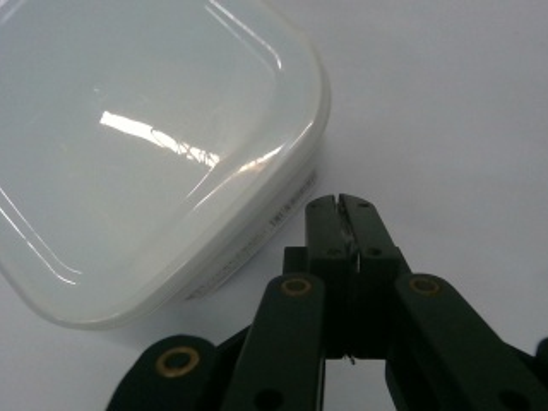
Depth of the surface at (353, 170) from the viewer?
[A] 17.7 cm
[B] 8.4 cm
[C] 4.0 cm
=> A
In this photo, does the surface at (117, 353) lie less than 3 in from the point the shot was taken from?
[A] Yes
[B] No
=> B
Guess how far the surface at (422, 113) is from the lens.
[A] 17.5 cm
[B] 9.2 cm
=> A
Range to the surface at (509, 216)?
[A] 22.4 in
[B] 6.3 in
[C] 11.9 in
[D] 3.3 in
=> B
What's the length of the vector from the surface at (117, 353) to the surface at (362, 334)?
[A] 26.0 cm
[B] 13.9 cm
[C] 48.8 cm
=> B
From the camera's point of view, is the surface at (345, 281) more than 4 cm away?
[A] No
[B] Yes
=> B
